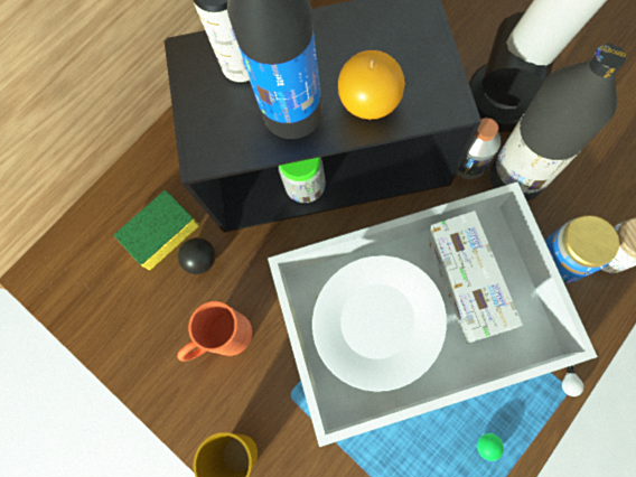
Operator: what is distance of the point at (x=616, y=243) to the camera
Answer in mm.
Robot: 651
Operator: Which is farther out, the mug @ (x=216, y=331) or the box @ (x=471, y=278)?
Robot: mug
Operator: the depth at the bulb @ (x=572, y=383)? Answer in mm.
Robot: 681
Operator: Tell me which of the point at (x=346, y=263) and the ball @ (x=490, y=447) is more distant from the lens.
Robot: point at (x=346, y=263)
Operator: Tell me the distance from the camera to the point at (x=606, y=391). Answer in mm.
Robot: 1571
Operator: How far away does the point at (x=371, y=190) sit from the point where this was shot? Answer in mm.
Robot: 803
Operator: Give me the range from the camera to the point at (x=261, y=174). Answer in mm.
Robot: 826
Operator: What's the depth to the point at (x=538, y=147)? Answer in mm.
Robot: 629
